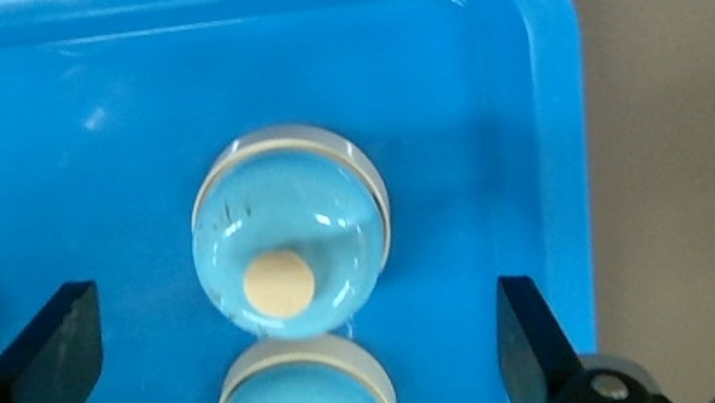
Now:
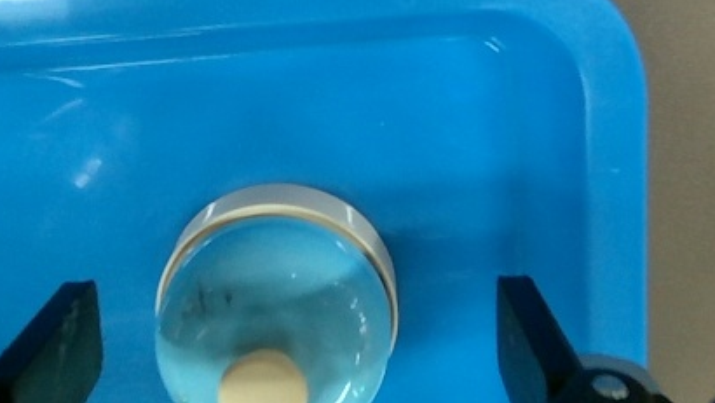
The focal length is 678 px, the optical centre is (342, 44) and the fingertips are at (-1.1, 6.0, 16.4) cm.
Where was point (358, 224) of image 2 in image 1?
[355, 155]
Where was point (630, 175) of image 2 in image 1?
[569, 105]
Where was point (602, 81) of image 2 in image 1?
[543, 29]
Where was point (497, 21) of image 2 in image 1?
out of view
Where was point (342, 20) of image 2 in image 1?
out of view
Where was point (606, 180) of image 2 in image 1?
[549, 109]
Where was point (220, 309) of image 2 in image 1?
[244, 223]
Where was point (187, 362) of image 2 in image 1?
[219, 263]
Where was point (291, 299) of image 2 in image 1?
[301, 214]
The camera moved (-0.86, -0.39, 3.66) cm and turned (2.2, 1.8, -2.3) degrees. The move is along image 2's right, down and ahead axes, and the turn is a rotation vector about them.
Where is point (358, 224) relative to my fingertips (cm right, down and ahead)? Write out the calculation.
In image 1: (355, 155)
Lens distortion: small
With the camera's turn undone = (355, 155) rotated by (-2.2, -1.8, 2.3) degrees = (329, 182)
Parallax in y = 182 − 224 = -42 px
Pixels from centre = 182 − 44 = 138 px
Depth = (focal length × move down − pixels from centre × move ahead) / parallax = (678 × (-0.39) − 138 × 3.66) / (-42) = (-264.42 − 505.08) / (-42) = -769.5 / (-42) = 18.3 cm
Right of the camera = (x − centre x) × depth / focal length = (358 − 342) × 18.3 / 678 = 0.4 cm
Down from the camera = (y − centre y) × depth / focal length = (224 − 44) × 18.3 / 678 = 4.9 cm
From the fingertips = (right, down, depth) − fingertips = (0.4, 4.9, 18.3) − (-1.1, 6.0, 16.4) = (1.5, -1.1, 1.9) cm
Between the fingers? no
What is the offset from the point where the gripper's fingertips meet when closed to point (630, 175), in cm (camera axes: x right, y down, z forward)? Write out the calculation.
In image 1: (569, 105)
Lens distortion: small
With the camera's turn undone = (569, 105) rotated by (-2.2, -1.8, 2.3) degrees = (543, 139)
Parallax in x = 543 − 630 = -87 px
Pixels from centre = 543 − 342 = 201 px
Depth = (focal length × move right − pixels from centre × move ahead) / parallax = (678 × (-0.86) − 201 × 3.66) / (-87) = (-583.08 − 735.66) / (-87) = -1318.74 / (-87) = 15.2 cm
Right of the camera = (x − centre x) × depth / focal length = (630 − 342) × 15.2 / 678 = 6.5 cm
Down from the camera = (y − centre y) × depth / focal length = (175 − 44) × 15.2 / 678 = 2.9 cm
From the fingertips = (right, down, depth) − fingertips = (6.5, 2.9, 15.2) − (-1.1, 6.0, 16.4) = (7.6, -3.1, -1.2) cm
Between the fingers? no
